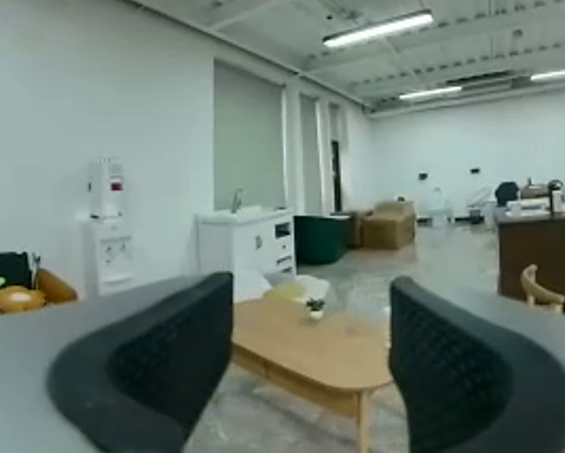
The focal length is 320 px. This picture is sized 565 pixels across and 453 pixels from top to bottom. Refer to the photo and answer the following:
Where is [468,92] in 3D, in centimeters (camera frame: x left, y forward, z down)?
(-300.6, 425.0, -200.8)

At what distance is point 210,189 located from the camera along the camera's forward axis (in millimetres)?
3249

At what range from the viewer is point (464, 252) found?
390.7 cm

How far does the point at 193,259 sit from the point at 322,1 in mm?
2839

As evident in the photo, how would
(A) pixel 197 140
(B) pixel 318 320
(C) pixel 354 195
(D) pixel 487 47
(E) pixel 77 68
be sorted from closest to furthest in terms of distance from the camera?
1. (B) pixel 318 320
2. (E) pixel 77 68
3. (A) pixel 197 140
4. (D) pixel 487 47
5. (C) pixel 354 195

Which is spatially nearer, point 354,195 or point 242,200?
point 242,200

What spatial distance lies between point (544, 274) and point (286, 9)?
125.66 inches

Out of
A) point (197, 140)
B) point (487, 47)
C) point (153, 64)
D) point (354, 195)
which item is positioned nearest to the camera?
point (153, 64)

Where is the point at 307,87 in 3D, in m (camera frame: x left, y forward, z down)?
(-0.367, 4.512, -2.087)

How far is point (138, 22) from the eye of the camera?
2341mm

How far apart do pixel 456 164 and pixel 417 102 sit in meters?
1.224

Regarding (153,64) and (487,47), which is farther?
(487,47)

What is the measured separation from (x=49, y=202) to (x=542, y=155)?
6.076 m

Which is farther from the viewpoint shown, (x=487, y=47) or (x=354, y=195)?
(x=354, y=195)

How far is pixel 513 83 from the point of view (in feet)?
12.623

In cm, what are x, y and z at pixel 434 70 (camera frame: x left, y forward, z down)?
(-241.9, 422.4, -234.6)

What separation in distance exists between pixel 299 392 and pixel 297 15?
3.275m

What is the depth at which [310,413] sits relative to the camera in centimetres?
151.7

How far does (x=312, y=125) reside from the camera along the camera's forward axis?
477.4 cm

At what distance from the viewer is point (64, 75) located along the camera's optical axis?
77.56 inches

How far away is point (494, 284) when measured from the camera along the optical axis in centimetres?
268.7

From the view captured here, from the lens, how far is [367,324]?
1434 millimetres

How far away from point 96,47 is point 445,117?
4.812m
